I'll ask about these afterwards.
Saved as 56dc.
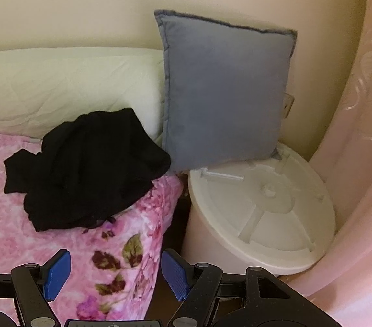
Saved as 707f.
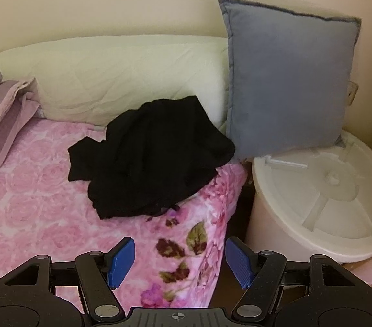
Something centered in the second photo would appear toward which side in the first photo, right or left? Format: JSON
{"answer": "left"}
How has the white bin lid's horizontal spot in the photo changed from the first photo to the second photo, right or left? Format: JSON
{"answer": "right"}
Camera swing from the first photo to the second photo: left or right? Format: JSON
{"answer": "left"}
